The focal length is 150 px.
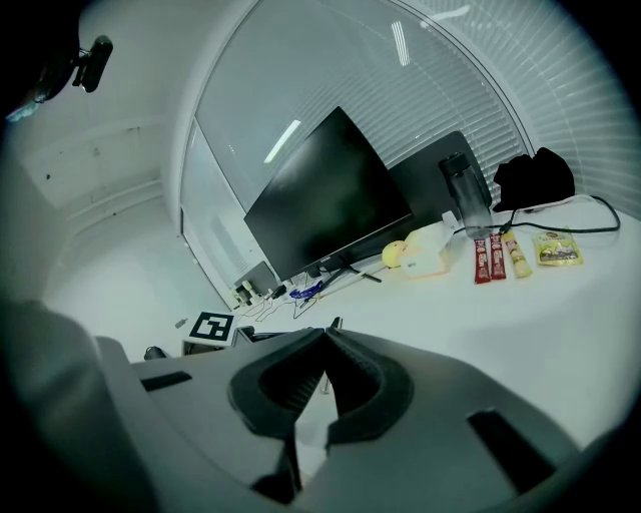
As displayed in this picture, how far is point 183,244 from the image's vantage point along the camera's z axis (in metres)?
2.231

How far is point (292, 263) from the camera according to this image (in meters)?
0.620

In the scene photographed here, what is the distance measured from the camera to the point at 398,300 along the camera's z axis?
288 millimetres

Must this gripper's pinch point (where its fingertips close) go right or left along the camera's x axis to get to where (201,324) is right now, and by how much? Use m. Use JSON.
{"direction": "left", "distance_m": 0.156}

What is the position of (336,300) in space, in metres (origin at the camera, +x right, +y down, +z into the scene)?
(0.042, 0.140, 0.455)

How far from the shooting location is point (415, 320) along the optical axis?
0.216m

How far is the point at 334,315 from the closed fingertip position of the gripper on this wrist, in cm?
30.2

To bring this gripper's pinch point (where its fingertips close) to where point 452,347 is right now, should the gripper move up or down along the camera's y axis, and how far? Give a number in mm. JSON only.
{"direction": "down", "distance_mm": 62}

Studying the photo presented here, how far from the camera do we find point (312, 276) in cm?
76.5

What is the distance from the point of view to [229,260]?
143.3cm

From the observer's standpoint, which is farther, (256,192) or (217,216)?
(217,216)

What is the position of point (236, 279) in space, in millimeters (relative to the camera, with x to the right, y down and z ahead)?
(-953, 271, 1549)

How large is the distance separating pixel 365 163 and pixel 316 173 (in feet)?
0.474

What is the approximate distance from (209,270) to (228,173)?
1.965 metres

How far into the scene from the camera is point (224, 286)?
2.044 meters

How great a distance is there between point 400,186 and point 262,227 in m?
0.548

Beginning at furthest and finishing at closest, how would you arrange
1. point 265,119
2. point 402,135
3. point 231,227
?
point 231,227 → point 265,119 → point 402,135

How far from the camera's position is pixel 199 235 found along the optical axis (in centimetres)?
165.0

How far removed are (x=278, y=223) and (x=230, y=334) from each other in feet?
1.529

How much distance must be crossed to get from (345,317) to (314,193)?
1.181 ft

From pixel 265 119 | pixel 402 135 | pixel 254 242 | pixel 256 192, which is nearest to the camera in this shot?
pixel 402 135

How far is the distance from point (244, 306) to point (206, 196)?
112.1cm

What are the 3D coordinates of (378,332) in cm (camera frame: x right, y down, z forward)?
(9.9, 13.8, 24.5)

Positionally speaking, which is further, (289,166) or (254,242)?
(254,242)

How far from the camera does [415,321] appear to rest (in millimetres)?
214

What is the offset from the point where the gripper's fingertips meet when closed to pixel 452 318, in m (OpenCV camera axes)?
(0.195, 0.039, 0.064)

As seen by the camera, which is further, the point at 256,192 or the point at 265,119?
the point at 256,192
